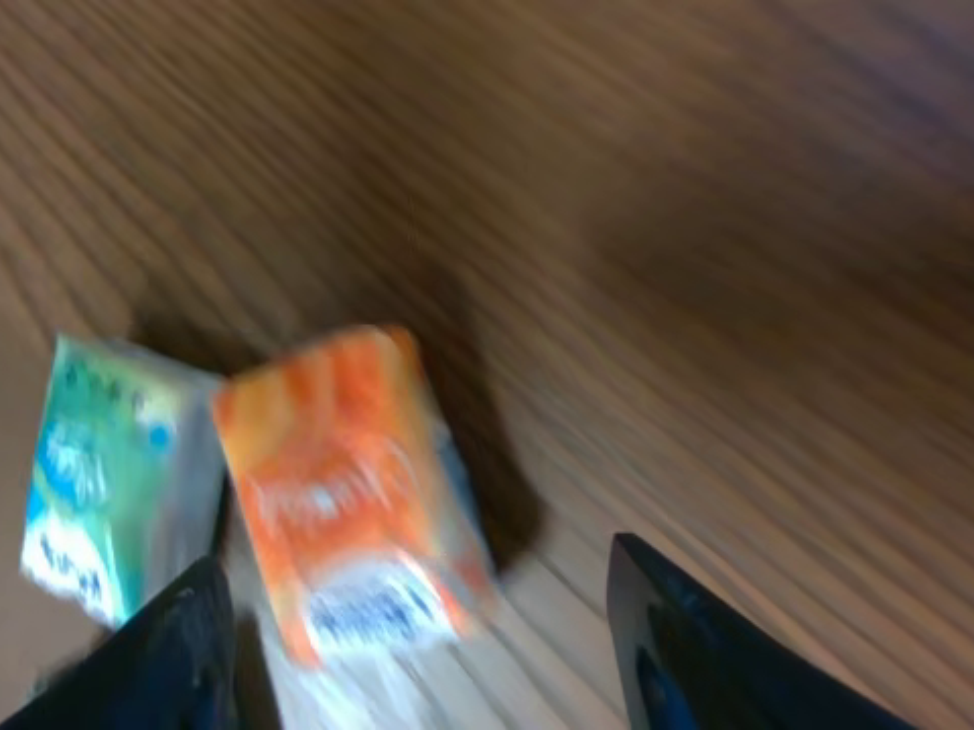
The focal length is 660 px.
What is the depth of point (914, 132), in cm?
13.7
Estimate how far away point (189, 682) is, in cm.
7.3
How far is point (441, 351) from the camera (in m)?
0.177
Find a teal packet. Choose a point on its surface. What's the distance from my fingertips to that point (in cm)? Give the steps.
Where the fingertips would meet: at (400, 603), depth ≈ 9.5 cm
Teal packet: at (126, 483), depth ≈ 17.6 cm
Forward = object depth − fingertip depth = 17.6 − 9.5 = 8.1 cm
Right of the fingertips ≈ -7.3 cm
Down from the fingertips ≈ -0.2 cm
Total distance = √(forward² + right² + down²) = √(8.1² + (-7.3)² + (-0.2)²) = 10.9 cm
